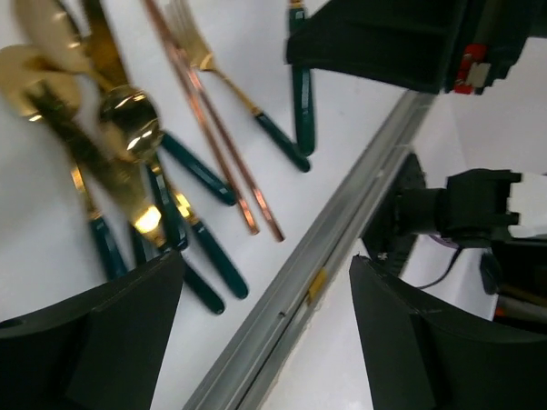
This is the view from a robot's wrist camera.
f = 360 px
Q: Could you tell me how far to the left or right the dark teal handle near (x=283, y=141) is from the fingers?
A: Should be 9 millimetres right.
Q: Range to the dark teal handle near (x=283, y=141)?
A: About 331 millimetres from the camera.
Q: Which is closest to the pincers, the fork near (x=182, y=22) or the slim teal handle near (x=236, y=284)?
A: My pick is the slim teal handle.
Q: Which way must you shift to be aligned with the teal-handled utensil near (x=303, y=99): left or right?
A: Confirmed: right.
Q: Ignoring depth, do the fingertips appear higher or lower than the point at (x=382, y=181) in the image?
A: In the image, the fingertips appear lower than the point at (x=382, y=181).
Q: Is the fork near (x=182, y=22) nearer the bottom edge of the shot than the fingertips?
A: No.
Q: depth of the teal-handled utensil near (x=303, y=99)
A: 199 millimetres from the camera.
